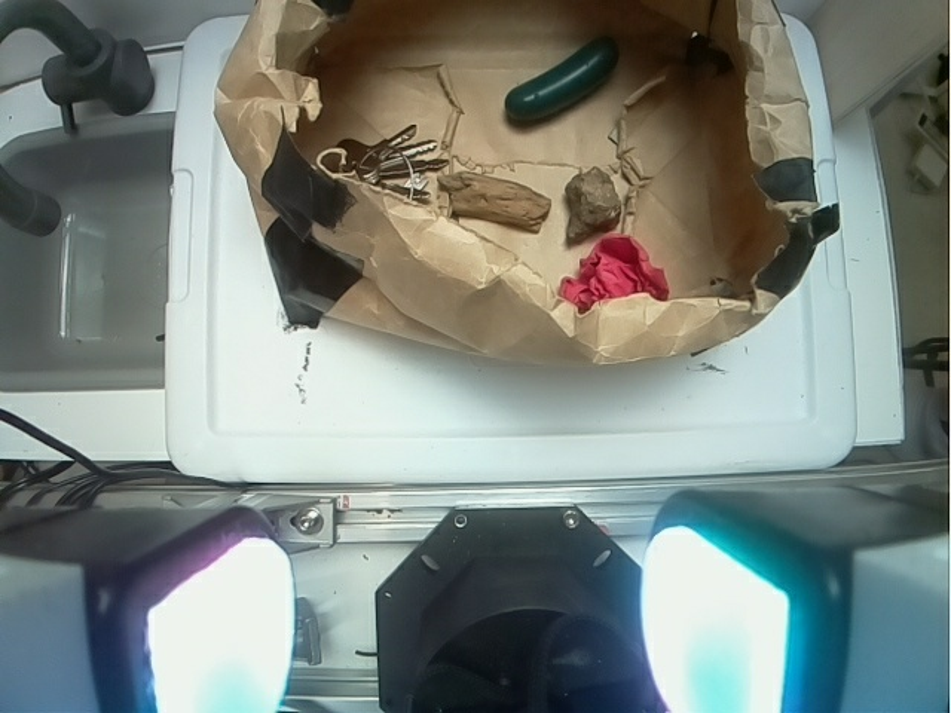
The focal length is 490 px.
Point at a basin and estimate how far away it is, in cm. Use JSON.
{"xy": [89, 282], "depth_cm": 29.5}
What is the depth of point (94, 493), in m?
0.28
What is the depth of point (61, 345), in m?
0.29
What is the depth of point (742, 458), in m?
0.28
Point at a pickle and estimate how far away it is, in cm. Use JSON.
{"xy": [562, 82], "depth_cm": 28.0}
